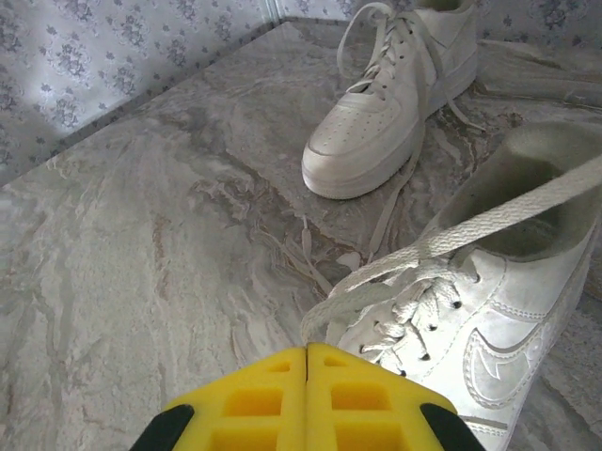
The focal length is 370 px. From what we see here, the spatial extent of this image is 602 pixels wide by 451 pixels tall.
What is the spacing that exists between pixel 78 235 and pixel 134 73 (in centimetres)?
38.8

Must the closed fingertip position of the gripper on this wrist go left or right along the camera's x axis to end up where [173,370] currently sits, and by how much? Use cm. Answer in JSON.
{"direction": "left", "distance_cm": 9.7}

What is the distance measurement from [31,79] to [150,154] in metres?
0.258

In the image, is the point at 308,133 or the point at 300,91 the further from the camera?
the point at 300,91

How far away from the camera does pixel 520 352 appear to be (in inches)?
6.45

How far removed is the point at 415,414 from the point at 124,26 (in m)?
0.755

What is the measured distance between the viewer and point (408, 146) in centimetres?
35.7

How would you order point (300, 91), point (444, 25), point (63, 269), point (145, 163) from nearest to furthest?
point (444, 25)
point (63, 269)
point (145, 163)
point (300, 91)

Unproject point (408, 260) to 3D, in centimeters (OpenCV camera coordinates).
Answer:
(4.3, 1.4, 14.7)

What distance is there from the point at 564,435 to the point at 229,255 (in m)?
0.266

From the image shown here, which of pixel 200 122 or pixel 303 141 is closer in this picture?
pixel 303 141

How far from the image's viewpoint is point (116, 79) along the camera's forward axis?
25.67 inches

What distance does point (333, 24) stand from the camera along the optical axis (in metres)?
0.702

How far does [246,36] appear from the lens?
0.794m

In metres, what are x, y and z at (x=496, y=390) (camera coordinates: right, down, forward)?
(0.086, 0.073, 0.162)

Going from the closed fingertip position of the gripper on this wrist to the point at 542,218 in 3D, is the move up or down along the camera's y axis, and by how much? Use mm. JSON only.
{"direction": "up", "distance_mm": 40}

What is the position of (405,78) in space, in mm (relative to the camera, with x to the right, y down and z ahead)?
(98, -139, 345)

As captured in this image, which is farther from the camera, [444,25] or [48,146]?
[48,146]

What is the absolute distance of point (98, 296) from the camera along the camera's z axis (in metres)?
0.342

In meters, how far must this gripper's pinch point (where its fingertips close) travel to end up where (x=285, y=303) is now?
0.198

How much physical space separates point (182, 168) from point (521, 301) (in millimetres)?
405

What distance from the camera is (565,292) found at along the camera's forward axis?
0.554 ft

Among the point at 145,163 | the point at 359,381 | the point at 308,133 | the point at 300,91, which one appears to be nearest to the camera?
the point at 359,381

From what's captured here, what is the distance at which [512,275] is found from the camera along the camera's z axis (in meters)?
0.155

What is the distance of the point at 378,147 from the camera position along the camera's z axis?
332mm

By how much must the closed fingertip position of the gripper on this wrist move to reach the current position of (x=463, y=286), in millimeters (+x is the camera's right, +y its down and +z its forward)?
(67, -10, 61)

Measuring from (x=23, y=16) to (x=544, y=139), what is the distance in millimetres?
689
